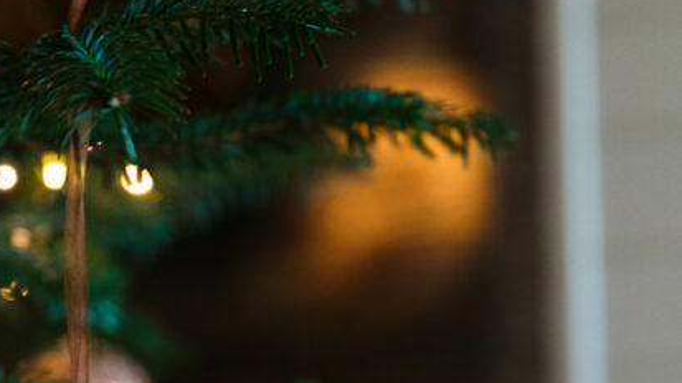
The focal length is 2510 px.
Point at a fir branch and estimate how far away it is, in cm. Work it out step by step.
Pixel: (321, 131)
Opposite edges: (137, 141), (499, 119)
Apparent size = sqrt((499 - 137)^2 + (141 - 119)^2) = 363 px
True size ≈ 9.6 cm
Distance from the camera = focal length * true size / apparent size = 2510 * 9.6 / 363 = 66.4 cm
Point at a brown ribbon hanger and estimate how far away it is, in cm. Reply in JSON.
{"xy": [76, 240], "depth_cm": 59.0}
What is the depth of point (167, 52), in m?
0.57
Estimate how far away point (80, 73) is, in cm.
55.7
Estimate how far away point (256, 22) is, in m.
0.56
